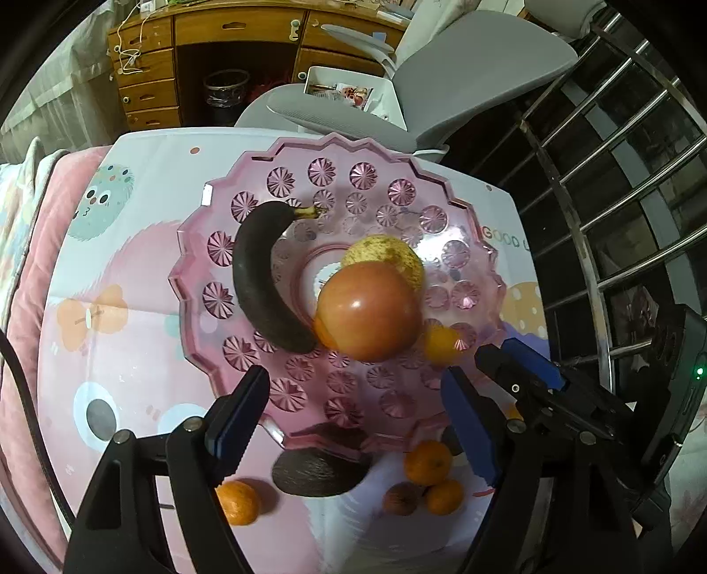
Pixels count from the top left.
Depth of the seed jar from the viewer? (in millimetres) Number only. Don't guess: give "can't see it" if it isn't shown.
can't see it
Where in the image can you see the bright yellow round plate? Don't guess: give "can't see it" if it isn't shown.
can't see it
What's the z-distance of the spot at pixel (299, 113) from the camera? (in millimetres) Number only.
301
Is the avocado less than 100 millimetres from the camera? Don't guess: give "can't see it" if it isn't shown.
no
Looking at this photo, what's the depth of the pink plate near (283, 176)? (in millimetres) Number only. Don't guess: give "can't see it" if it isn't shown.
229
